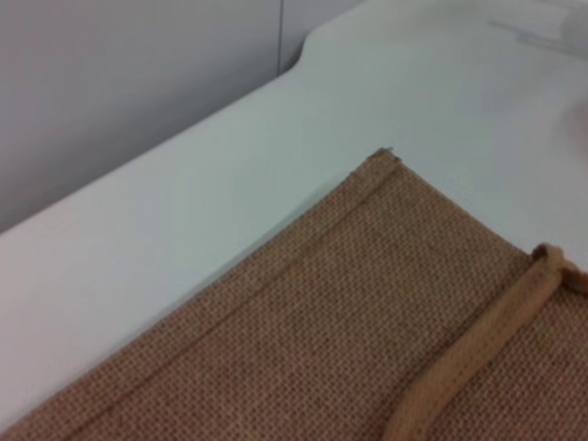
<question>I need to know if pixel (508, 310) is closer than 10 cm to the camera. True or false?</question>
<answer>False</answer>
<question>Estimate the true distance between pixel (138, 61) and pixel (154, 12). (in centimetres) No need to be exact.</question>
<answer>Roughly 3 cm</answer>
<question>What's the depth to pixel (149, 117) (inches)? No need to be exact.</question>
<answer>Roughly 14 in</answer>
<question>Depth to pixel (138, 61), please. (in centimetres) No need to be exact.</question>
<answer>Roughly 32 cm</answer>
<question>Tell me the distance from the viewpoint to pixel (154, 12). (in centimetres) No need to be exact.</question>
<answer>Roughly 31 cm</answer>
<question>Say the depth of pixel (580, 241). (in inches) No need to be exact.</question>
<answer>Roughly 12 in</answer>
